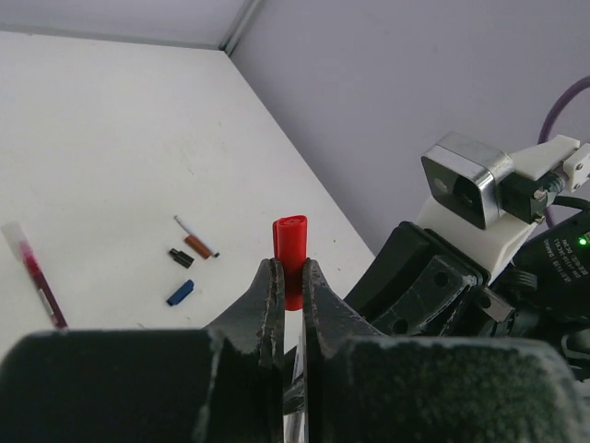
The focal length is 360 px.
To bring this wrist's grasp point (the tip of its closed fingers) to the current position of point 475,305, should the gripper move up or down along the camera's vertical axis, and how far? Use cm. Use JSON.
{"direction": "down", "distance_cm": 2.5}

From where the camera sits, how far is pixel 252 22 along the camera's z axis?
0.823 m

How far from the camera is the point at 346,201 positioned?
80.1 cm

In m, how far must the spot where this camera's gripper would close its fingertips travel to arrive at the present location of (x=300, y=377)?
0.070

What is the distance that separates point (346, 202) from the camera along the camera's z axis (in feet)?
2.630

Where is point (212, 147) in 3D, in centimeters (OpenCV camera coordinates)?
(-14.9, -14.0, 64.9)

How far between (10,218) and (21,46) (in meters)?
0.291

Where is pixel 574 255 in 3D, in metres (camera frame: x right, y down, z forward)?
(0.163, 0.018, 0.209)

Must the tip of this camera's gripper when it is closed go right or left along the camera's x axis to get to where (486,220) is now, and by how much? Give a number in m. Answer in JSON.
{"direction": "right", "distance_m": 0.099}

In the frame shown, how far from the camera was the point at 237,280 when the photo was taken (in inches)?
20.92

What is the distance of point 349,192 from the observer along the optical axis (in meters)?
0.802

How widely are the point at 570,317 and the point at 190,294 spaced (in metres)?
0.400

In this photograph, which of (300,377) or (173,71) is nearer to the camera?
(300,377)

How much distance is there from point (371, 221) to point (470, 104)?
298 millimetres

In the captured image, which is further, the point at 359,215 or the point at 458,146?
the point at 359,215

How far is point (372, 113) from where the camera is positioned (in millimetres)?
725

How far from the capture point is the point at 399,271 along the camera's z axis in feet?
0.673

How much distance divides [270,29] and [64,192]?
1.910ft

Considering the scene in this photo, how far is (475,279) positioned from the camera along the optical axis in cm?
18.2

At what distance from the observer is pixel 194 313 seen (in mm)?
465

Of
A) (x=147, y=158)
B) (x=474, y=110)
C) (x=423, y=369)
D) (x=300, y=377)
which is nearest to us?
(x=423, y=369)

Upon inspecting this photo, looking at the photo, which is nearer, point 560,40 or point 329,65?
point 560,40

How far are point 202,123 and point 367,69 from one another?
0.336m

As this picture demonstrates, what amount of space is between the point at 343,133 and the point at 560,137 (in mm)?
626

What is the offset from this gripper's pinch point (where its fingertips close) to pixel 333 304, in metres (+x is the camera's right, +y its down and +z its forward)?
(0.010, 0.003, -0.053)

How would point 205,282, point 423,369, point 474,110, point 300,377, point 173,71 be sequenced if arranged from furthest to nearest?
point 173,71 → point 474,110 → point 205,282 → point 300,377 → point 423,369

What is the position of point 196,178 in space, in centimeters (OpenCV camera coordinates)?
(-16.0, -7.6, 58.6)
